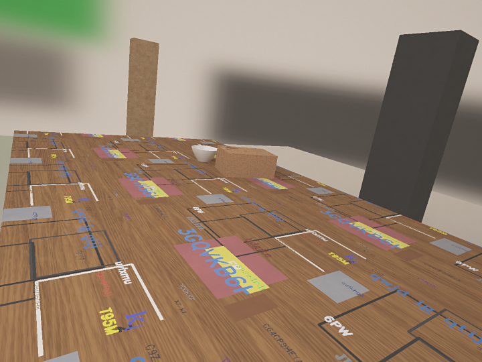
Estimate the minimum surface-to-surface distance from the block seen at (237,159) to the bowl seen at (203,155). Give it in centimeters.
4.1

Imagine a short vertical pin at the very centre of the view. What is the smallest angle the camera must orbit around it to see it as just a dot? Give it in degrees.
75

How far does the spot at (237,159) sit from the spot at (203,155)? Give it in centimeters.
18.4

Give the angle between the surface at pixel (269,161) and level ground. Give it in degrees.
90

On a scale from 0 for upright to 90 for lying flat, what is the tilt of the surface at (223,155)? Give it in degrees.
0

